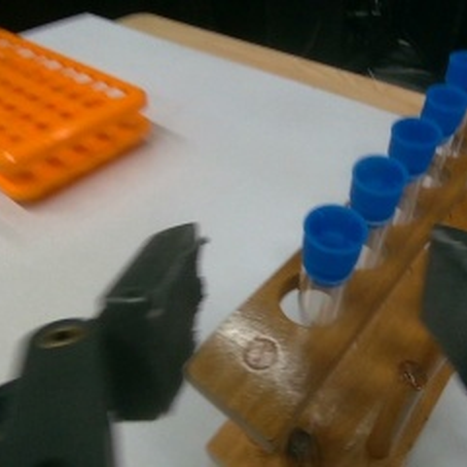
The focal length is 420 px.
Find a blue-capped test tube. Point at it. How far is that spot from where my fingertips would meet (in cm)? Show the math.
Where the fingertips would meet: pixel (303, 257), depth ≈ 11.2 cm
Blue-capped test tube: pixel (335, 224), depth ≈ 9.5 cm
Ahead = object depth - fingertip depth = 9.5 - 11.2 = -1.7 cm
Right of the fingertips ≈ 0.6 cm
Down from the fingertips ≈ -0.8 cm
Distance = √(ahead² + right² + down²) = √((-1.7)² + 0.6² + (-0.8)²) = 2.0 cm
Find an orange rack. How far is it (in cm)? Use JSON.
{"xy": [28, 111], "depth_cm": 31.6}
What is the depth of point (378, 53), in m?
1.94
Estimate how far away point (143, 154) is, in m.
0.35
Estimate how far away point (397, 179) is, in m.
0.12
